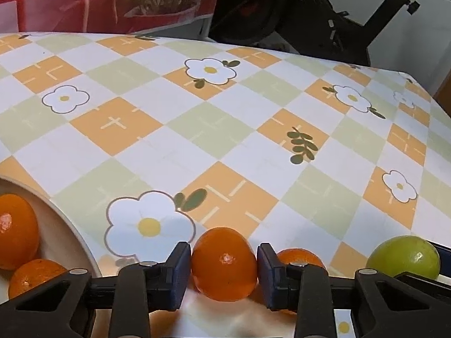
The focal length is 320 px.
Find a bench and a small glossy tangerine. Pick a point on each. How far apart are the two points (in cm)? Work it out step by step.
Bench: at (152, 126), depth ≈ 25.2 cm
Small glossy tangerine: at (224, 264), depth ≈ 14.2 cm
Gap across the image ≈ 9.9 cm
Depth gap = 25.2 − 14.2 = 11.0 cm
Total distance = √(gap across the image² + depth gap²) = √(9.9² + 11.0²) = 14.8 cm
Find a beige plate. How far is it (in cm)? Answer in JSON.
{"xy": [67, 224], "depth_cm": 14.8}
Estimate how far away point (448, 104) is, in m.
0.667
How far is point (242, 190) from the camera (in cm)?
22.9
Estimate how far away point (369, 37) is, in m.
0.967
